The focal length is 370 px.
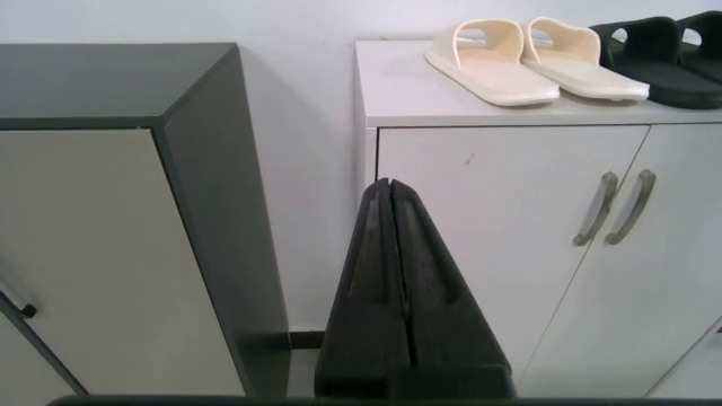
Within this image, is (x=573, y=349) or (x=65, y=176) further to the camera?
(x=573, y=349)

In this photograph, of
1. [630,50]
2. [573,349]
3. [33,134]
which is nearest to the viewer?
[33,134]

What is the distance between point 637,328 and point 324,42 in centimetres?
60.2

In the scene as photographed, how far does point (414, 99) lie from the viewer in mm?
352

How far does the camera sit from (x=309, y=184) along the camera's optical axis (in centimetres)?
66.0

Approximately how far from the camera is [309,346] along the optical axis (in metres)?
0.94

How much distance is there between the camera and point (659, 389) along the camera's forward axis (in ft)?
2.00

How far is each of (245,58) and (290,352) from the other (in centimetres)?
68.3

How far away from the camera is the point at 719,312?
1.634 ft

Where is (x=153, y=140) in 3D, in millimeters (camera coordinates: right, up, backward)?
(-183, 61, -326)

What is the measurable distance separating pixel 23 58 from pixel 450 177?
542 millimetres

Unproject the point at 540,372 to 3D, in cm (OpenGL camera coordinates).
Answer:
(28.5, -25.7, -57.5)

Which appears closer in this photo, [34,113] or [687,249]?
[34,113]

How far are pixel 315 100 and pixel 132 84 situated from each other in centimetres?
25.6

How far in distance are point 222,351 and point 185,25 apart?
45.3 centimetres

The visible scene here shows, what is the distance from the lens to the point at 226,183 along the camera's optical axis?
0.48 m

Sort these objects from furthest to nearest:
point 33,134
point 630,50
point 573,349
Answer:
1. point 573,349
2. point 630,50
3. point 33,134

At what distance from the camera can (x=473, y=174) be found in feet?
1.15

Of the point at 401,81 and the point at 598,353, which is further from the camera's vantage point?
the point at 598,353

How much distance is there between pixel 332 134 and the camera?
605 mm

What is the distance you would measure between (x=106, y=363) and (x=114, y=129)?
0.38 metres

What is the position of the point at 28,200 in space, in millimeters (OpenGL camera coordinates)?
(-320, 9, -353)

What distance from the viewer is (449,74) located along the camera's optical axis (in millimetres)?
397
